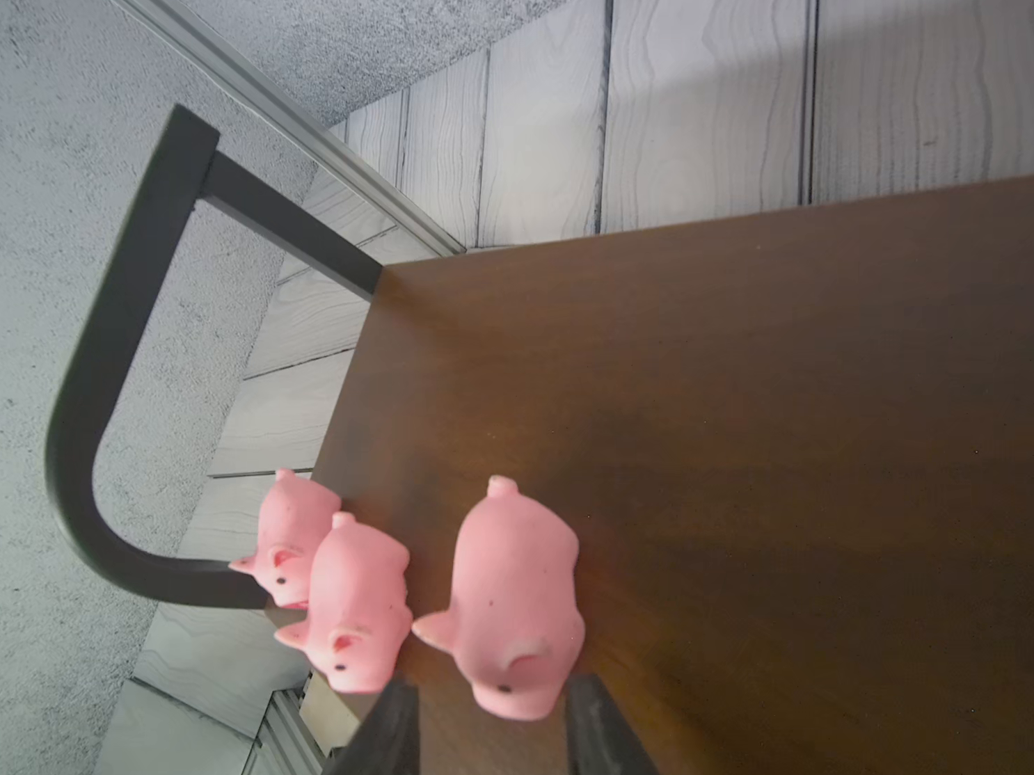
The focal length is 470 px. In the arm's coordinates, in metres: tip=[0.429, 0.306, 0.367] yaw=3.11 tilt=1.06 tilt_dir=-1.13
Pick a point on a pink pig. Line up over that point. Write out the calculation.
Pink pig: at (510, 628)
Where the gripper would land: (527, 679)
Gap right in the image: about -0.002 m
Gap up in the image: about 0.009 m
Image right, in the arm's axes = (cos(yaw), sin(yaw)) = (cos(3.11), sin(3.11)) = (-1.000, 0.032)
Image up, in the arm's axes = (-sin(yaw), cos(yaw)) = (-0.032, -1.000)
Move = gap right * image right + gap up * image up = -0.002 * (-1.000, 0.032) + 0.009 * (-0.032, -1.000) = (0.002, -0.009) m
New position = tip + move = (0.429, 0.306) + (0.002, -0.009) = (0.431, 0.297) m
Length of the move = sqrt(0.002^2 + (-0.009)^2) = 0.009 m
Lined up before the move (within 0.02 m)? 0.009 < 0.02, so yes
